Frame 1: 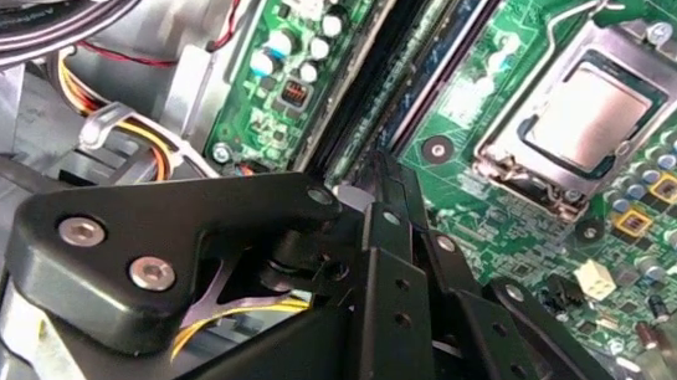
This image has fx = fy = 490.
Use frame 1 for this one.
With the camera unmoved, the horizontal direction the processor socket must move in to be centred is left.
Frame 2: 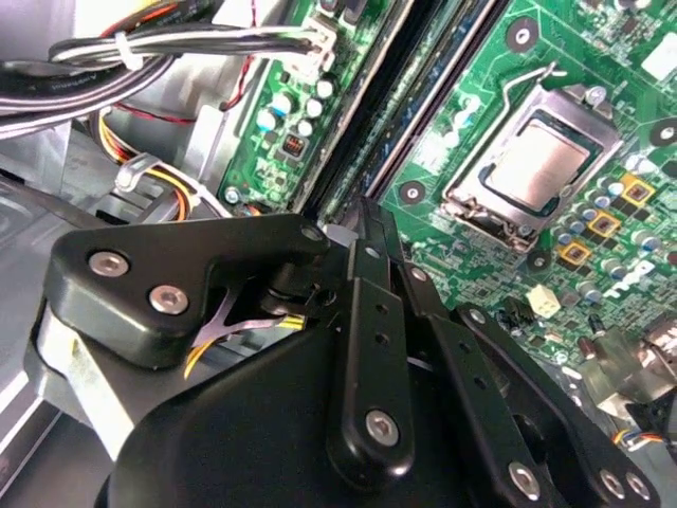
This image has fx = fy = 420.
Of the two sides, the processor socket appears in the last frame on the right.
